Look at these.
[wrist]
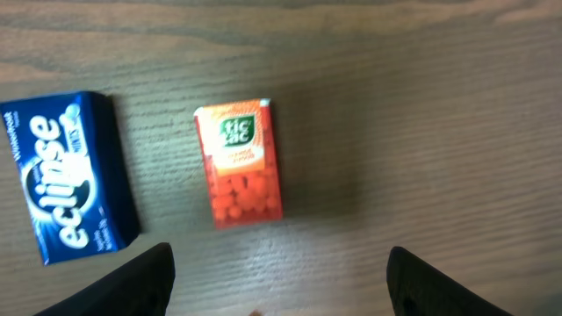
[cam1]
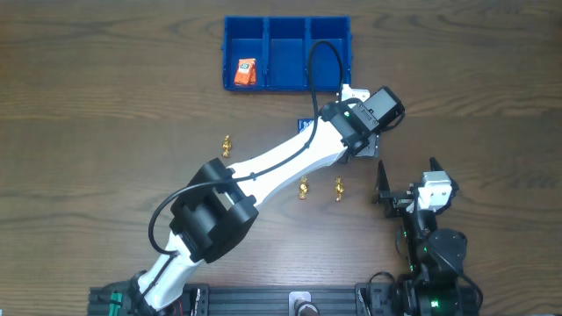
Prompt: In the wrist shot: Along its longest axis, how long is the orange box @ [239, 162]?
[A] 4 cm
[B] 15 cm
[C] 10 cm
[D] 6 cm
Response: D

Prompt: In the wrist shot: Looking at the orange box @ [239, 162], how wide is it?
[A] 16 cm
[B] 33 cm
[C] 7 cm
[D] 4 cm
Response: D

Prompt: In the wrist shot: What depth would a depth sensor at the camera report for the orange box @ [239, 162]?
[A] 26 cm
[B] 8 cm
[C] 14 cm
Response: C

